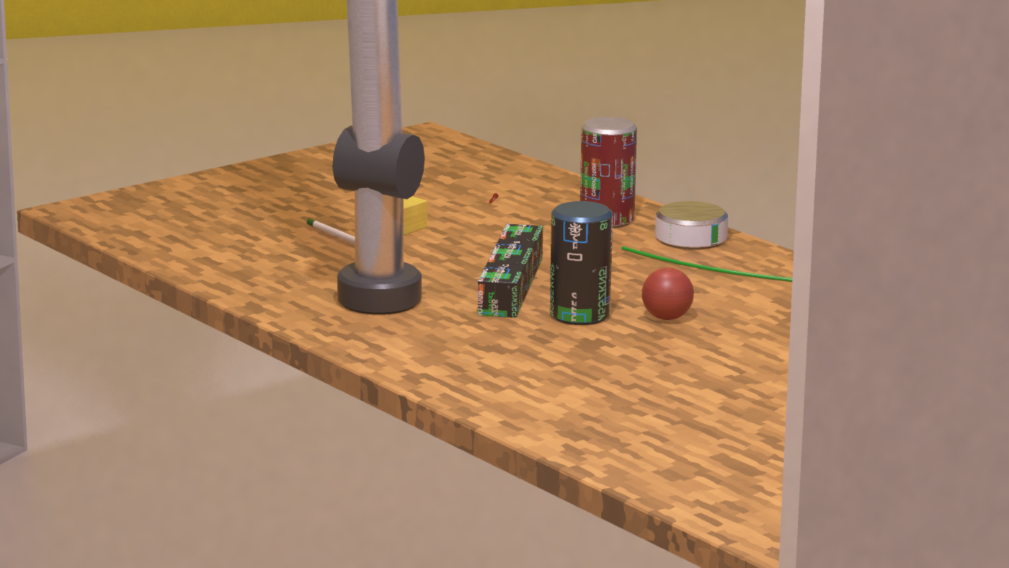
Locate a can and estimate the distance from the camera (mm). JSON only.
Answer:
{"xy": [610, 166], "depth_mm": 3216}

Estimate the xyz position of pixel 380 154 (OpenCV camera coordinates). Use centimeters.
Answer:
(-13.2, -13.8, 290.4)

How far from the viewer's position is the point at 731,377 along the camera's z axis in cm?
279.0

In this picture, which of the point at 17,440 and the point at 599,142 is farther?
the point at 17,440

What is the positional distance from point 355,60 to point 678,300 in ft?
1.41

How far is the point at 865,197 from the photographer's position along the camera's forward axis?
2.25 meters

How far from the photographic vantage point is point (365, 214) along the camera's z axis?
2937mm

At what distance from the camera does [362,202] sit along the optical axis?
2.94m

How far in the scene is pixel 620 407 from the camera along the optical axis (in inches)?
106.66

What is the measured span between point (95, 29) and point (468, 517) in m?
2.96

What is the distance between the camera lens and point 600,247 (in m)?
2.90

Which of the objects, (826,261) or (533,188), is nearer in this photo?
(826,261)

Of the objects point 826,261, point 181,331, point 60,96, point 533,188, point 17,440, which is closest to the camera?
point 826,261

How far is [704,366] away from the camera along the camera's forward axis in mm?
2818

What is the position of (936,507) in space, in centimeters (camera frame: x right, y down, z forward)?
(38.5, 19.9, 242.0)

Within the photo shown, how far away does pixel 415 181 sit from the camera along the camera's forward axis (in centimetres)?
294.4

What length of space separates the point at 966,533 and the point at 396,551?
1494 mm

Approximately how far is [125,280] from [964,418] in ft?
3.64

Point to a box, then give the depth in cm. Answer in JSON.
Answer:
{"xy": [510, 271], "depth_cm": 297.1}
